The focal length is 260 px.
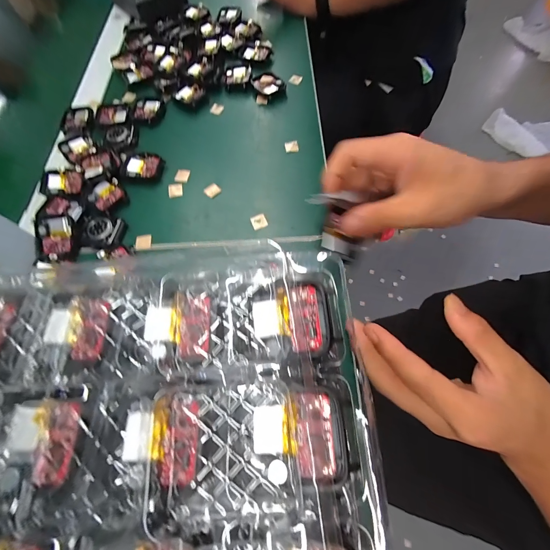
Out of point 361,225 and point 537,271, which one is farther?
point 537,271

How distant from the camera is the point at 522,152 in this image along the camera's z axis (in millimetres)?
1228

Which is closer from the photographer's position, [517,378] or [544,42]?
[517,378]

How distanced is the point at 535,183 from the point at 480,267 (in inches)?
9.58

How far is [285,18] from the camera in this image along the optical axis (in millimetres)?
414

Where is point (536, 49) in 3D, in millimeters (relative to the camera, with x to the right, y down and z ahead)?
(1419, -1222, 1434)

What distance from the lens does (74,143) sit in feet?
1.06

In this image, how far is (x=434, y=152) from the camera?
197 mm

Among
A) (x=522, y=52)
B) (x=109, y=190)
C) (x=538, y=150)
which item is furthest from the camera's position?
(x=522, y=52)

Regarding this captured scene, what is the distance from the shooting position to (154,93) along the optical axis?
363 millimetres

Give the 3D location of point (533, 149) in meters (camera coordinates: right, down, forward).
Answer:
(1.191, -0.579, 1.219)

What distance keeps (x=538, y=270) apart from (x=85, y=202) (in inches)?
24.15

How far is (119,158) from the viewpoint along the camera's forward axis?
12.38 inches

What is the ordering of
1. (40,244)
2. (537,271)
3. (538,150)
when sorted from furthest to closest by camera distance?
(538,150) > (537,271) > (40,244)

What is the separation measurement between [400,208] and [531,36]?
220.9 cm

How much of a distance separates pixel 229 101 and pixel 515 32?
6.863 feet

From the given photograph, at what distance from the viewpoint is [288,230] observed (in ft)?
0.88

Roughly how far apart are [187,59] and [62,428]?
0.45 m

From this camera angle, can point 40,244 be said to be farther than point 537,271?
No

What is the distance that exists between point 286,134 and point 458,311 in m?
0.29

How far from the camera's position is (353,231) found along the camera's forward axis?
215 millimetres

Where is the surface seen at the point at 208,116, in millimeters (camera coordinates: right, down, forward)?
(-87, -209, 348)

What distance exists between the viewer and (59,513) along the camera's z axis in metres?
0.10
